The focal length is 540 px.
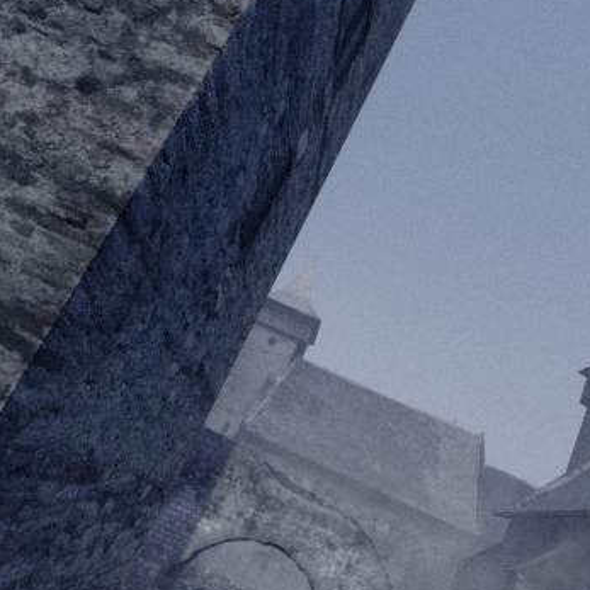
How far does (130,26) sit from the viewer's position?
2.38 meters

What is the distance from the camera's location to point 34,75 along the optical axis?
226 centimetres

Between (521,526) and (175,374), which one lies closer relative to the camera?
(175,374)

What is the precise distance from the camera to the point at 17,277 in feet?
6.30

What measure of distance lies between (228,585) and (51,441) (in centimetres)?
2110

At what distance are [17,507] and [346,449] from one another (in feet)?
92.3

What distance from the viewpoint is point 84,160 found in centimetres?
212

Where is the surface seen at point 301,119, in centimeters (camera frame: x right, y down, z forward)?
(4, -121, 409)

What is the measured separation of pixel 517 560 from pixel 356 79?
1759 centimetres

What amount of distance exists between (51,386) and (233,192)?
5.35ft

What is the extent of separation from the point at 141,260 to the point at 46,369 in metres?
0.65

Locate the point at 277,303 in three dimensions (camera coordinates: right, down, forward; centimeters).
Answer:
(-109, 74, 3362)

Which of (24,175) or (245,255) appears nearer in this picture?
(24,175)

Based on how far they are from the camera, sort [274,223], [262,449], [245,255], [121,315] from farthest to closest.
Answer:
[262,449]
[274,223]
[245,255]
[121,315]

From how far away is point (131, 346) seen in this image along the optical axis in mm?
2611

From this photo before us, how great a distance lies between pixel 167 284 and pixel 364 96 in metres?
4.40

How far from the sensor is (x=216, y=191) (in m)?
2.94

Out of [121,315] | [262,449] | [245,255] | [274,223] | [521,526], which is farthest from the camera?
[262,449]

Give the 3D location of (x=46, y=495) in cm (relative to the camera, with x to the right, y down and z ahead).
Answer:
(-111, 90, 231)

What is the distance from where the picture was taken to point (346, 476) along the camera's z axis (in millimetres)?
27021

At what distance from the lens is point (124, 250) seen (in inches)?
85.8

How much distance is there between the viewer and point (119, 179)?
2093 millimetres

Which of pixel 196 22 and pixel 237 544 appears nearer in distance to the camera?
pixel 196 22
